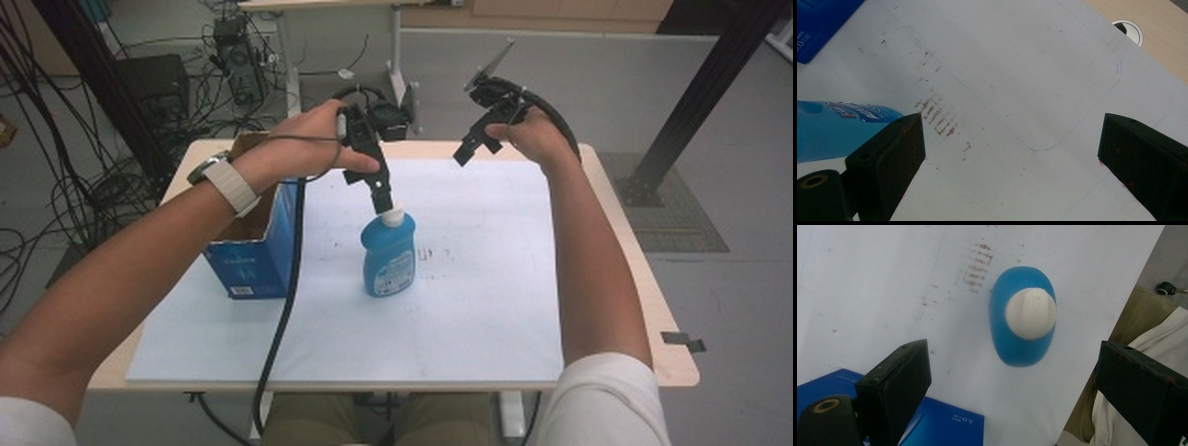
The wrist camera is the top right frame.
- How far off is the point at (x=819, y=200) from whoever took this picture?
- 0.053 metres
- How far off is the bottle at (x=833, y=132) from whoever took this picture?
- 0.208 metres
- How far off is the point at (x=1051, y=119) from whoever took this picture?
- 0.323 metres
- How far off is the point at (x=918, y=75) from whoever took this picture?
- 0.352 metres
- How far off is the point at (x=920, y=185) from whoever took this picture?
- 0.337 metres
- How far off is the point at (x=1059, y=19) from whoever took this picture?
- 0.335 metres
